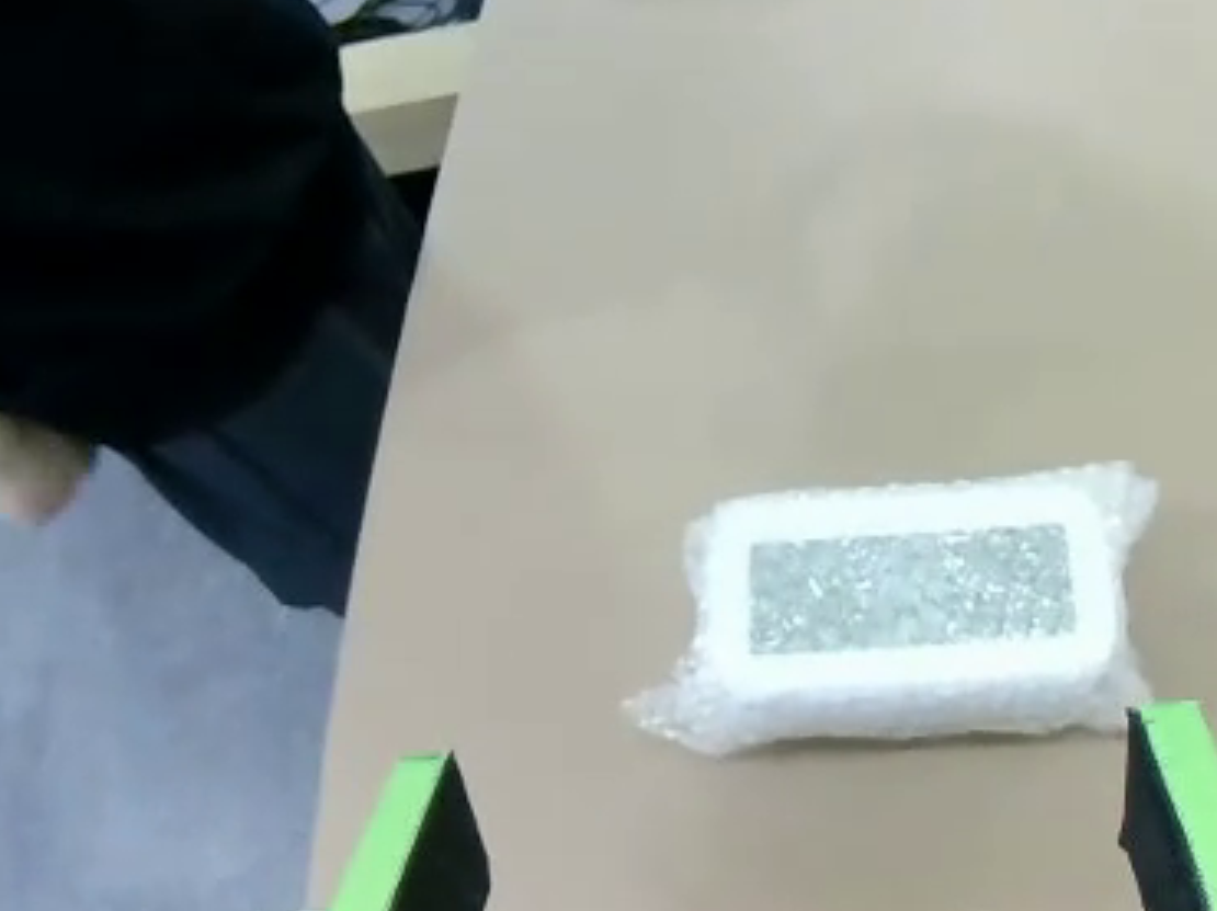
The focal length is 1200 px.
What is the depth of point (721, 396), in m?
0.510
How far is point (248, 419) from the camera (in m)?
0.690
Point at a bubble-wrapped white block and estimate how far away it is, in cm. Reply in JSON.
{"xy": [893, 613], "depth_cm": 39.3}
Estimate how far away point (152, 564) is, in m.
1.633
